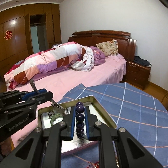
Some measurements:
Q1. please estimate depth for the blue check cloth located at (139, 110)
A1. 0.8 feet.

Q2. Tell me the distance from the viewpoint to pixel (80, 26).
A2. 6.6 feet.

Q3. camera distance: the open metal tin located at (97, 103) less than pixel (48, 30)?
A3. Yes.

Q4. Find the distance between pixel (25, 71) and the camera.
A4. 2.2 feet.

Q5. What is the range offset of pixel (105, 25) behind pixel (129, 30)?
A5. 1.0 feet.

